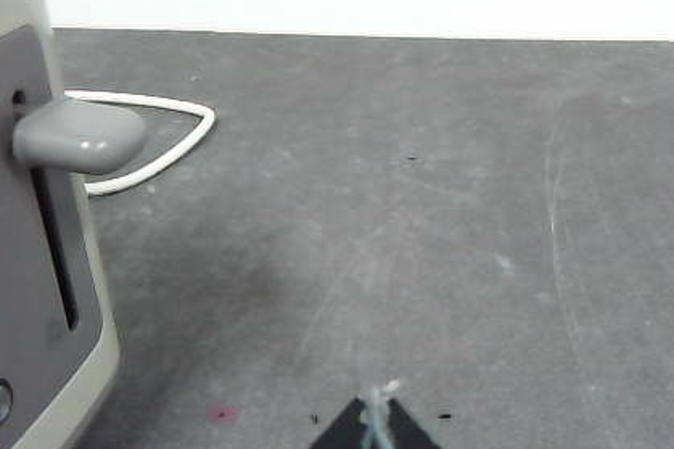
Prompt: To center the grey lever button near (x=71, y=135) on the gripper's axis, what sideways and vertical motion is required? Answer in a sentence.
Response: To aim the arm at the grey lever button near (x=71, y=135), jog it 0.082 m left and 0.036 m up.

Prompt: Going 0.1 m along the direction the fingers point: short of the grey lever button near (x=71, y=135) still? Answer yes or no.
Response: No.

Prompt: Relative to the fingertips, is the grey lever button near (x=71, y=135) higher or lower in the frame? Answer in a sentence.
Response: In the frame, the grey lever button near (x=71, y=135) appears higher than the fingertips.

